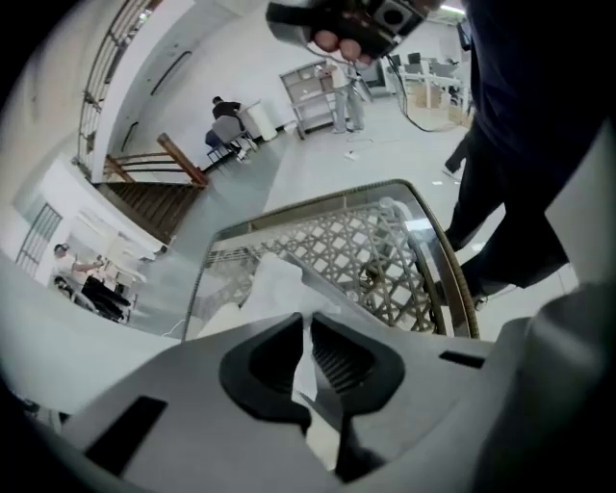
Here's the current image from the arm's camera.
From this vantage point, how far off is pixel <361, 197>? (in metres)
0.245
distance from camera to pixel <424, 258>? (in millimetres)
150
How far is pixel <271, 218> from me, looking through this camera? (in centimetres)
38.6
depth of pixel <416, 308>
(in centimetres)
13.3
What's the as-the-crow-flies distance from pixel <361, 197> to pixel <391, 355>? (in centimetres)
24.4
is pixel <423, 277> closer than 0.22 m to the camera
Yep.
